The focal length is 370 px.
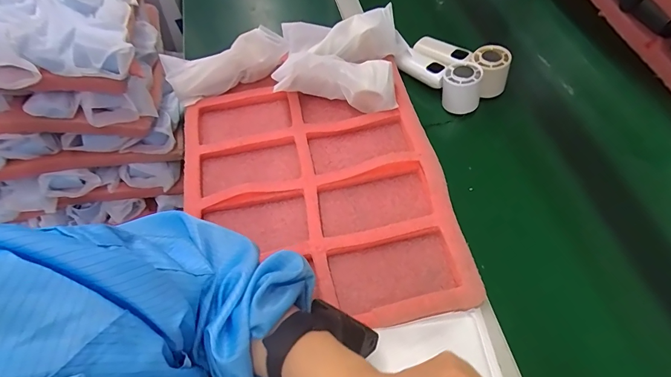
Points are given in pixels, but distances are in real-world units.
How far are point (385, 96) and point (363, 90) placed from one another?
0.106ft

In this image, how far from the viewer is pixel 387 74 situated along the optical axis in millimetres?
526

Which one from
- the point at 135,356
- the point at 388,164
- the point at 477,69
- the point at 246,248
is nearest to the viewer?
the point at 135,356

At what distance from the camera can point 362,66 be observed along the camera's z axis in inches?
21.44

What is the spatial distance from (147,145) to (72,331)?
1.659 feet

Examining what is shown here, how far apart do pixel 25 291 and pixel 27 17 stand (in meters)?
0.464

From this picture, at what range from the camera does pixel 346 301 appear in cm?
41.7

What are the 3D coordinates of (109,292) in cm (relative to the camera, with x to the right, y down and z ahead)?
(-13.5, 6.2, 22.1)

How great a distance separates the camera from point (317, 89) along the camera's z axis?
1.815 ft

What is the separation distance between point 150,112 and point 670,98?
32.23 inches

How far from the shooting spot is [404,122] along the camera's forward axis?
53.5 cm

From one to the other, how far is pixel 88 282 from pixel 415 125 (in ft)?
1.402

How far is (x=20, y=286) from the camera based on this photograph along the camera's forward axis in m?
0.185

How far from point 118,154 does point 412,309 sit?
53.5cm

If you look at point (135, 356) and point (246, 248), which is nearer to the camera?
point (135, 356)

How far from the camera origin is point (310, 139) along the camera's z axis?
53.4cm

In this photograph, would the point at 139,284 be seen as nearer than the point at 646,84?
Yes

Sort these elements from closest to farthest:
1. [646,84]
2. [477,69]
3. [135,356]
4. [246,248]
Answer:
[135,356] → [246,248] → [477,69] → [646,84]

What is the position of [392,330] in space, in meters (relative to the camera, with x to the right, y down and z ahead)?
(0.059, 0.149, 0.389)

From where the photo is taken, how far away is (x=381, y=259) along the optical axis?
43.9cm

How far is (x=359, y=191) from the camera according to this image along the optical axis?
0.492 meters

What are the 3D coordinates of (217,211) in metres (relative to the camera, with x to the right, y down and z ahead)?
(-0.155, 0.030, 0.486)

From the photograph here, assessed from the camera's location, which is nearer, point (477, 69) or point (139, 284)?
point (139, 284)
